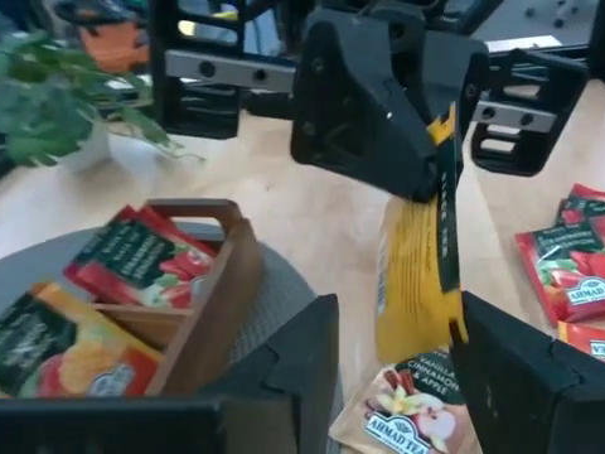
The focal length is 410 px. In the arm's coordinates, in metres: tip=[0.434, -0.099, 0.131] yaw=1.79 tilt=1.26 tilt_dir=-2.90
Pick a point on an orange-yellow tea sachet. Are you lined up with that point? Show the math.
Orange-yellow tea sachet: at (414, 284)
Going straight down, the gripper lands at: (390, 324)
Error right in the image: about 0.007 m
Error up in the image: about 0.003 m
Image right, in the arm's axes = (cos(yaw), sin(yaw)) = (cos(1.79), sin(1.79)) = (-0.217, 0.976)
Image up, in the arm's axes = (-sin(yaw), cos(yaw)) = (-0.976, -0.217)
Move = error right * image right + error up * image up = 0.007 * (-0.217, 0.976) + 0.003 * (-0.976, -0.217) = (-0.004, 0.006) m
Goal = tip + move = (0.434, -0.099) + (-0.004, 0.006) = (0.430, -0.093) m
Distance to move = sqrt((-0.004)^2 + 0.006^2) = 0.007 m
Lined up (within 0.02 m)? 0.007 < 0.02, so yes
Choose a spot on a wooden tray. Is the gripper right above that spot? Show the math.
Wooden tray: at (219, 278)
Going straight down, the gripper lands at: (390, 324)
Error right in the image: about -0.096 m
Error up in the image: about 0.099 m
Image right, in the arm's axes = (cos(yaw), sin(yaw)) = (cos(1.79), sin(1.79)) = (-0.217, 0.976)
Image up, in the arm's axes = (-sin(yaw), cos(yaw)) = (-0.976, -0.217)
Move = error right * image right + error up * image up = -0.096 * (-0.217, 0.976) + 0.099 * (-0.976, -0.217) = (-0.076, -0.115) m
Goal = tip + move = (0.434, -0.099) + (-0.076, -0.115) = (0.358, -0.214) m
Distance to move = sqrt((-0.076)^2 + (-0.115)^2) = 0.138 m
Lined up (within 0.02 m)? 0.138 >= 0.02, so no
